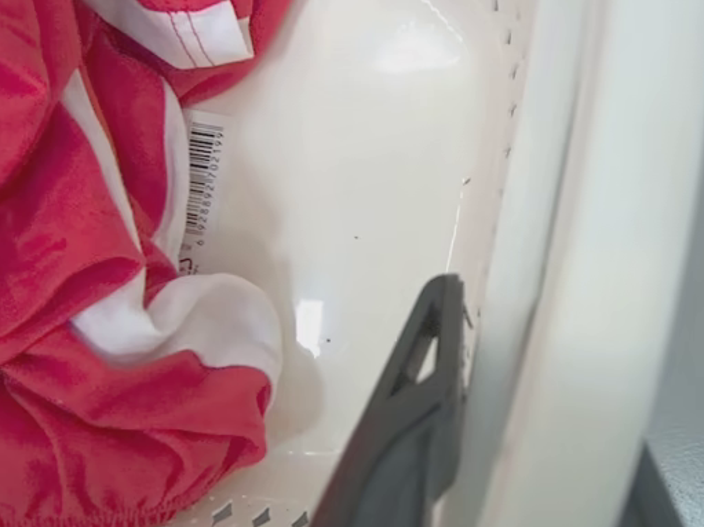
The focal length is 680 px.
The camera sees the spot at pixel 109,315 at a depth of 16.2 centimetres.
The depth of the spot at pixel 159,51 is 18.5 centimetres.
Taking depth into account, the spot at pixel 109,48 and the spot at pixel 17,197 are 4.7 centimetres apart.
